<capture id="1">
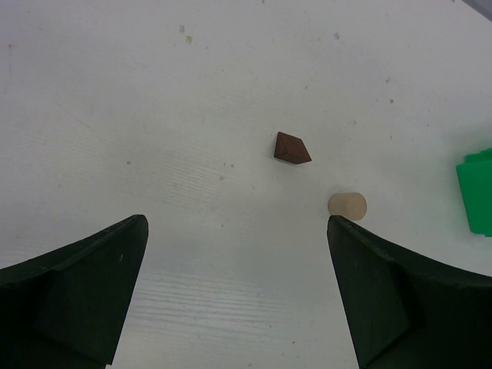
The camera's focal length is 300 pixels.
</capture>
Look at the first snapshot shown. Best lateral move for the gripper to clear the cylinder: left.
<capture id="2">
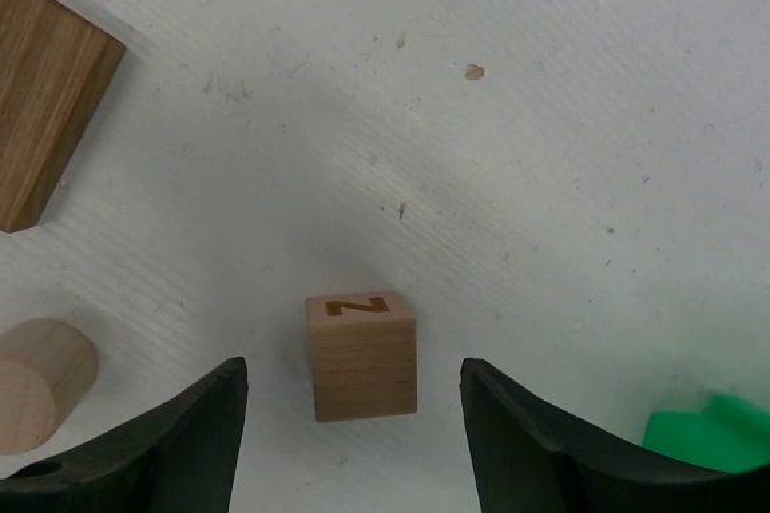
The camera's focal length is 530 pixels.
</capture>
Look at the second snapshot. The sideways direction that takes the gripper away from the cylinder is right.
